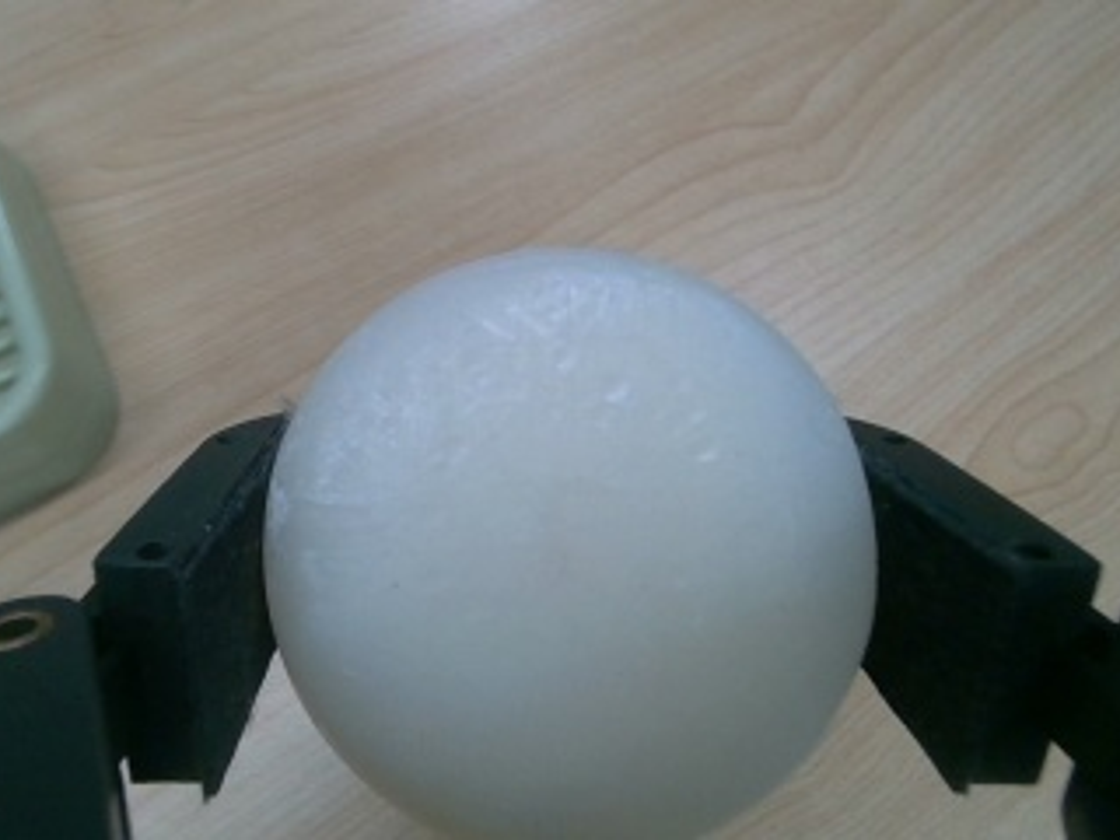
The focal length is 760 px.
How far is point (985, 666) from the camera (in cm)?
6.9
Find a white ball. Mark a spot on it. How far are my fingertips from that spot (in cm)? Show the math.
Where the fingertips would meet: at (538, 463), depth ~ 11.2 cm
White ball: at (575, 540), depth ~ 7.0 cm
Forward = object depth - fingertip depth = 7.0 - 11.2 = -4.2 cm
Right of the fingertips ~ -0.1 cm
Down from the fingertips ~ 0.5 cm
Distance = sqrt(forward**2 + right**2 + down**2) = sqrt((-4.2)**2 + (-0.1)**2 + 0.5**2) = 4.2 cm
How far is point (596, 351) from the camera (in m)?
0.07
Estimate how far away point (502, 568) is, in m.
0.07
